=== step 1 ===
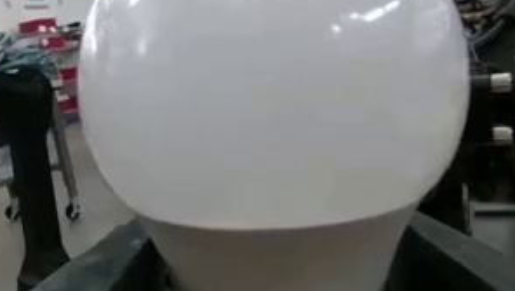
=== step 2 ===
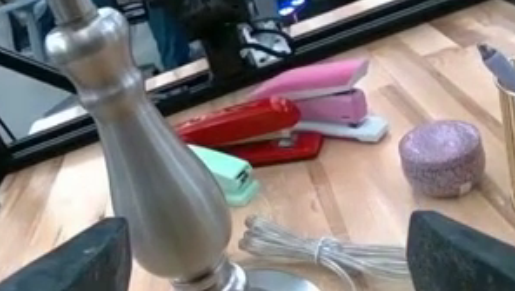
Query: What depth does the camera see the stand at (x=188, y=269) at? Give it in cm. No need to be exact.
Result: 29 cm
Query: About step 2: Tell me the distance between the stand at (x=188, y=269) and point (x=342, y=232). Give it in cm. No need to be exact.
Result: 19 cm
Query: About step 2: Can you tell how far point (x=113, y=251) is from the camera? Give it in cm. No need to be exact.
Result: 9 cm
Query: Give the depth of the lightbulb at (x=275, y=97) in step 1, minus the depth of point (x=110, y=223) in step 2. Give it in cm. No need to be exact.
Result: -3 cm
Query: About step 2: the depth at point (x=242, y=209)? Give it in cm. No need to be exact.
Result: 52 cm
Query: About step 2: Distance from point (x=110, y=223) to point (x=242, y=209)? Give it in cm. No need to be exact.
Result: 43 cm
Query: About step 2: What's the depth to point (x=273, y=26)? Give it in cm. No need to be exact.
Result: 80 cm
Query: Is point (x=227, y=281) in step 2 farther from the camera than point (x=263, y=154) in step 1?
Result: Yes
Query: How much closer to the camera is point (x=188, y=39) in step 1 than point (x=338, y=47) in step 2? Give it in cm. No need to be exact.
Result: 69 cm
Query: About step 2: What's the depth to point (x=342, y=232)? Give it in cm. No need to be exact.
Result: 45 cm
